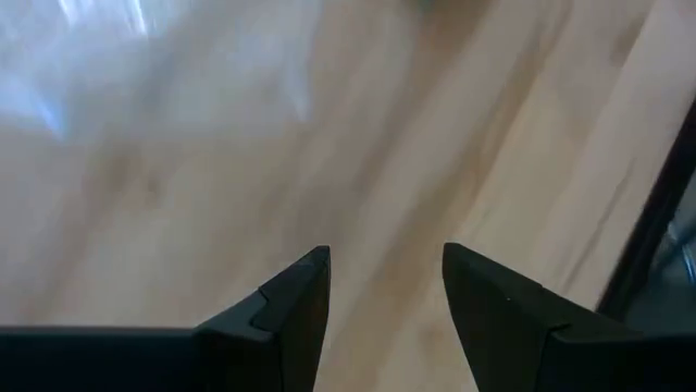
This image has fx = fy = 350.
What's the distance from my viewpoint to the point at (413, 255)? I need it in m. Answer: 0.19 m.
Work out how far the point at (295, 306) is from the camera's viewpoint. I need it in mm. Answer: 66 mm.
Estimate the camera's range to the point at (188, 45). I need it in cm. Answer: 17 cm.
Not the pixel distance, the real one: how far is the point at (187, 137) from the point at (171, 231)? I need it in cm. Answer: 5 cm.
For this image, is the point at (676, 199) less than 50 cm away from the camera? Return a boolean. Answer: True
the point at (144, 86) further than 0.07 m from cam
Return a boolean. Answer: True
